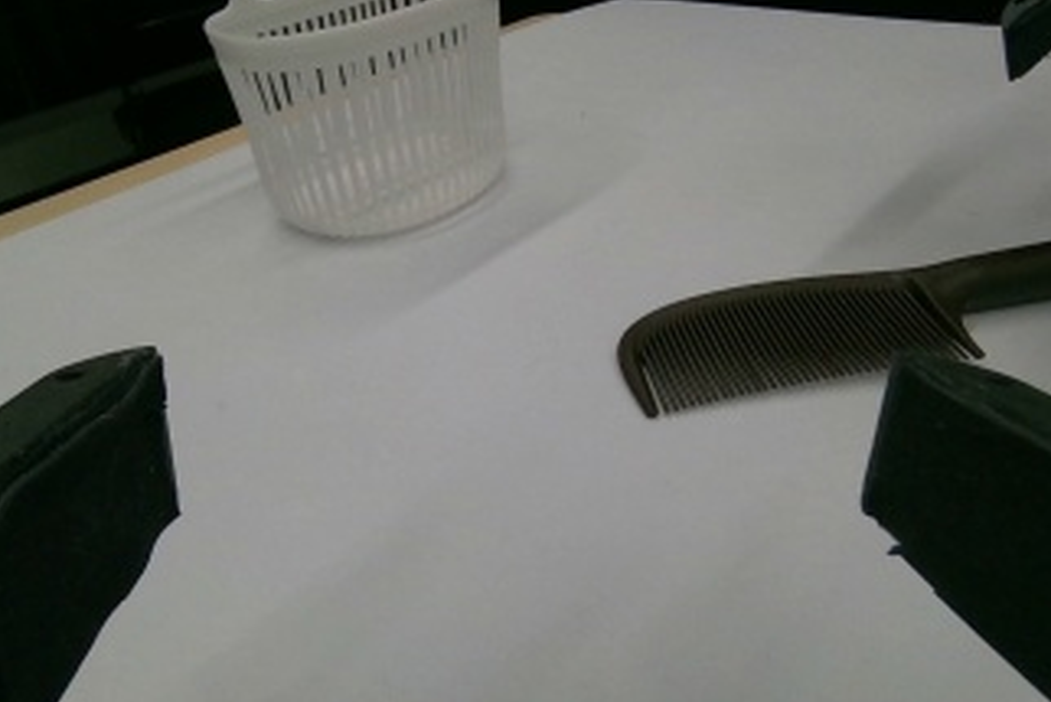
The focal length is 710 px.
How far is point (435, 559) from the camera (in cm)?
19.0
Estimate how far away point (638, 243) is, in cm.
31.1
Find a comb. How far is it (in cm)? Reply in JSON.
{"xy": [788, 331], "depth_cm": 24.2}
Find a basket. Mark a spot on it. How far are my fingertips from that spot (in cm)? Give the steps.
Where the fingertips would meet: pixel (530, 419), depth ≈ 11.4 cm
Basket: pixel (367, 106), depth ≈ 30.0 cm
Ahead = object depth - fingertip depth = 30.0 - 11.4 = 18.6 cm
Right of the fingertips ≈ -5.3 cm
Down from the fingertips ≈ -12.0 cm
Total distance = √(ahead² + right² + down²) = √(18.6² + (-5.3)² + (-12.0)²) = 22.8 cm
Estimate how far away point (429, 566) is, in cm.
18.9
